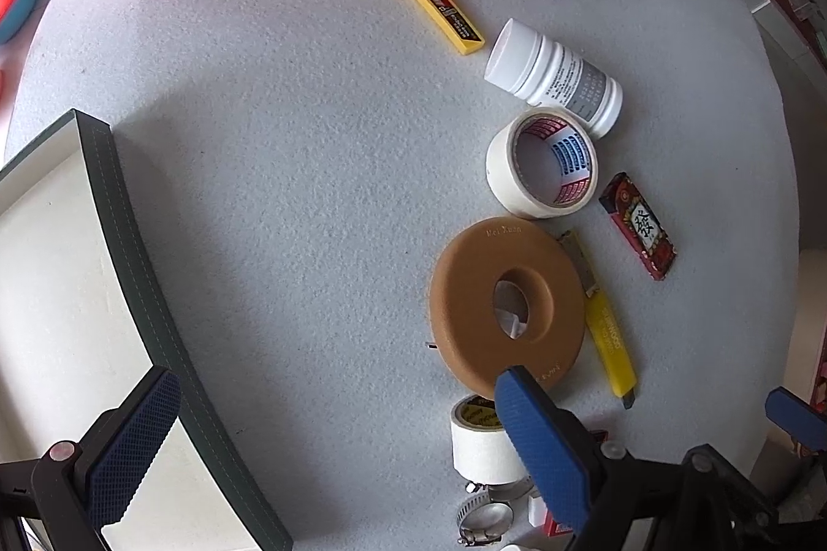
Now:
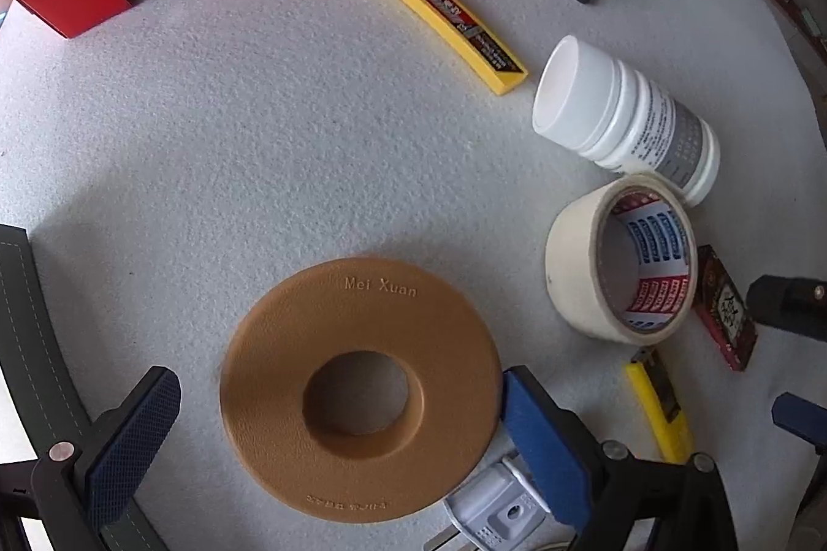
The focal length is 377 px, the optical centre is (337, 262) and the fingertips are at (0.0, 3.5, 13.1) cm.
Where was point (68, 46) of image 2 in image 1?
out of view
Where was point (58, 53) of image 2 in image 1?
out of view
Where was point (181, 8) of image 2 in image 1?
out of view
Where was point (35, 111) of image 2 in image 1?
[115, 39]
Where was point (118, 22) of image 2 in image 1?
out of view
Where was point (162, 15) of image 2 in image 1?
out of view
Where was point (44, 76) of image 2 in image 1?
[122, 14]
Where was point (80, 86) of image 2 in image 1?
[158, 24]
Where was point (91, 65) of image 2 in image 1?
[168, 9]
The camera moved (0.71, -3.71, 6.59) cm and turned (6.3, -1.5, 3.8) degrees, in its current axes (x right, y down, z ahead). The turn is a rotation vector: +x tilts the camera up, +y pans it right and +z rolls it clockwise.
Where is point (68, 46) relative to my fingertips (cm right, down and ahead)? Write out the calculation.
Same point in image 1: out of view, so can't triangulate
Estimated depth: about 14.1 cm
Right of the camera: about -14.7 cm
Down from the camera: about -11.8 cm
Offset = (right, down, depth) - fingertips = (-14.7, -11.8, 14.1) - (0.0, 3.5, 13.1) = (-14.7, -15.3, 1.0) cm
Between the fingers? no
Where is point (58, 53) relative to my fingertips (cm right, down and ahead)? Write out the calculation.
Same point in image 1: out of view, so can't triangulate
Estimated depth: about 14.1 cm
Right of the camera: about -15.4 cm
Down from the camera: about -11.5 cm
Offset = (right, down, depth) - fingertips = (-15.4, -11.5, 14.1) - (0.0, 3.5, 13.1) = (-15.4, -15.0, 1.0) cm
Between the fingers? no
